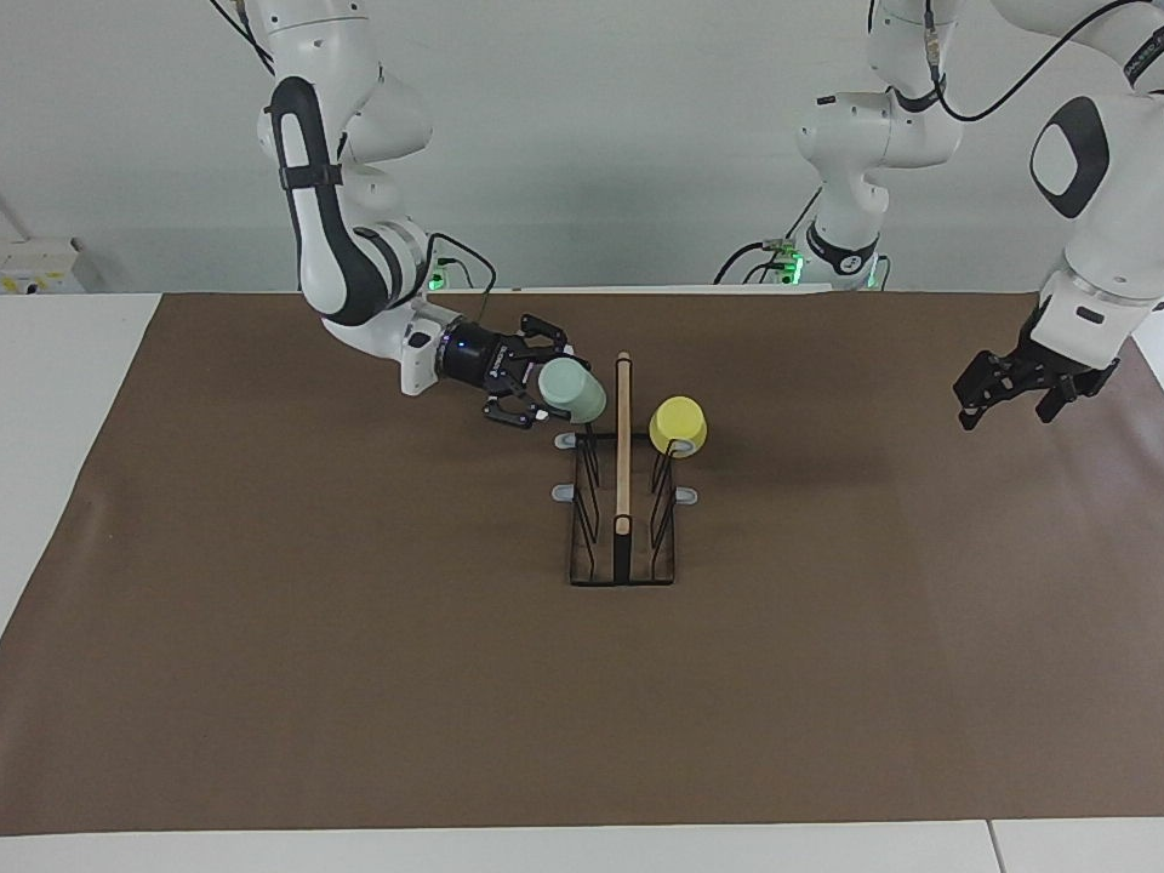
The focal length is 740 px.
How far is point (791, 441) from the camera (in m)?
1.078
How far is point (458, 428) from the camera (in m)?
1.081
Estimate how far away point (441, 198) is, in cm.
181.1
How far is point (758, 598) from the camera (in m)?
0.938
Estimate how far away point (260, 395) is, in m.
1.108
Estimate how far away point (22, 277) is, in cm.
184.8
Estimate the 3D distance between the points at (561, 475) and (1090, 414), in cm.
79.9
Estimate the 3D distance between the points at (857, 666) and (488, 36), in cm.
135.7
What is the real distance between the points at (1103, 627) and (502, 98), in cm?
146.3
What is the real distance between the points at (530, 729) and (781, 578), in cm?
36.1
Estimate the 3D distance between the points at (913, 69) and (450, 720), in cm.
103.3
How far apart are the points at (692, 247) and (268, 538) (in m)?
1.351
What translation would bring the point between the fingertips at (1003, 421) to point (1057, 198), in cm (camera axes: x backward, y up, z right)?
17.3, 18.6, -4.3
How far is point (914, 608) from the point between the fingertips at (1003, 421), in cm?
26.5
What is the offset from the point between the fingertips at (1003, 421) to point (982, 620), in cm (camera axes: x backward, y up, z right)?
-11.5, -24.4, 3.4
